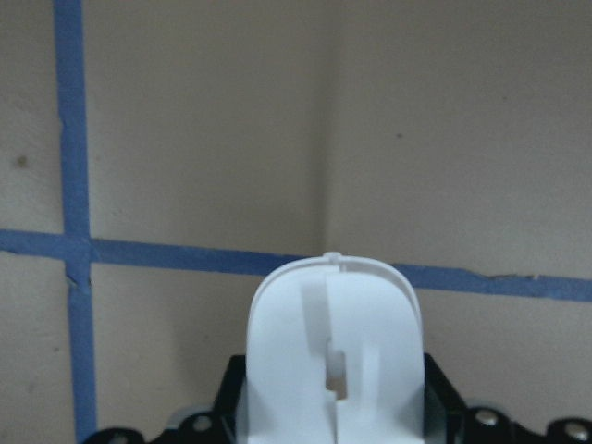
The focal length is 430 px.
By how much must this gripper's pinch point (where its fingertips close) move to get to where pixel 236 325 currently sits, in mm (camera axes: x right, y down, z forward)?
(-38, -14, 21)

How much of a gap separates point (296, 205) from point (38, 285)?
110mm

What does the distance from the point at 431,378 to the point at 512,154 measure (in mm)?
91

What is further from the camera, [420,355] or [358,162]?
[358,162]

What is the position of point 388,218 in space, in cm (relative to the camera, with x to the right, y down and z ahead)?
(3.6, -0.1, 17.1)

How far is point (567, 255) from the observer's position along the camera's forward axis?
0.18 m

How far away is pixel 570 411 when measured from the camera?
0.20 meters

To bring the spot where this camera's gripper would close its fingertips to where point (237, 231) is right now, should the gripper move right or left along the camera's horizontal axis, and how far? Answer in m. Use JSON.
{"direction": "left", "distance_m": 0.036}

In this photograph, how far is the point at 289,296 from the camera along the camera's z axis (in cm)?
13.2

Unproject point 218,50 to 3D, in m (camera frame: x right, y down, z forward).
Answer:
(-0.028, -0.061, 0.153)

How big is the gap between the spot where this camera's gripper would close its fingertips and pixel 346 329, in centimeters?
4.0

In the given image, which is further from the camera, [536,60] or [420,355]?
[536,60]

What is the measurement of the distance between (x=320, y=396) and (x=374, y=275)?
0.132 feet

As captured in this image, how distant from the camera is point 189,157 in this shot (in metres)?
0.16

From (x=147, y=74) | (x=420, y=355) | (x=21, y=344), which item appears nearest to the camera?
(x=420, y=355)

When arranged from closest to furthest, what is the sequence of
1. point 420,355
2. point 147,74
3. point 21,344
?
point 420,355 < point 147,74 < point 21,344

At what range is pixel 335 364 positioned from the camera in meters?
0.13

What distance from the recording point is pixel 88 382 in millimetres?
186

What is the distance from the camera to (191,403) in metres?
0.19

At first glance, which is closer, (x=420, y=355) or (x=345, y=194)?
(x=420, y=355)

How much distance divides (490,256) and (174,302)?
131 millimetres

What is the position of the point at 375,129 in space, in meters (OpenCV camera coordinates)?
(0.029, -0.035, 0.162)

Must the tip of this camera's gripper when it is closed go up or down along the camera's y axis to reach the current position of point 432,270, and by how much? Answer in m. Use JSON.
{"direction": "up", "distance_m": 0.038}

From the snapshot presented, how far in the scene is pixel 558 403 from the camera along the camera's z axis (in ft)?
0.64

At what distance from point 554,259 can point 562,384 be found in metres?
0.06

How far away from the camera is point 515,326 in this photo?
0.18m

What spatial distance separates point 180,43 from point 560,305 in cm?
18.5
